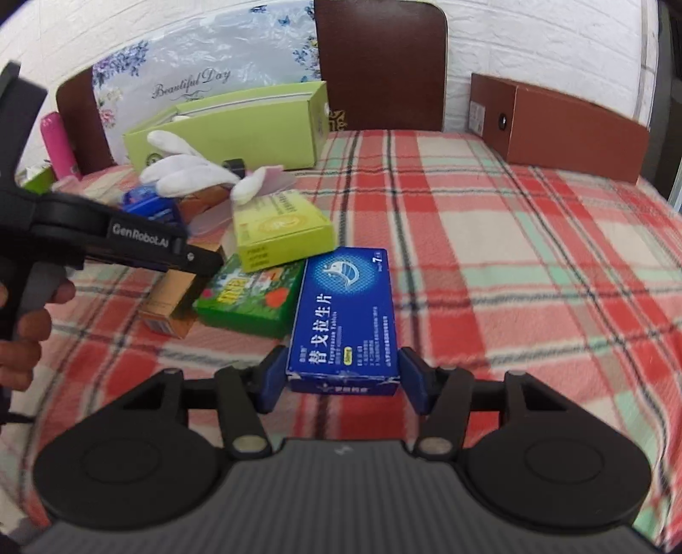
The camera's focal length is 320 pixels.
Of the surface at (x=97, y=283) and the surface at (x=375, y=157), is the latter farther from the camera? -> yes
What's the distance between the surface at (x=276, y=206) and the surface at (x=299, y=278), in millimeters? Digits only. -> 71
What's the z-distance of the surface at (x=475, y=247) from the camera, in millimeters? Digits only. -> 252
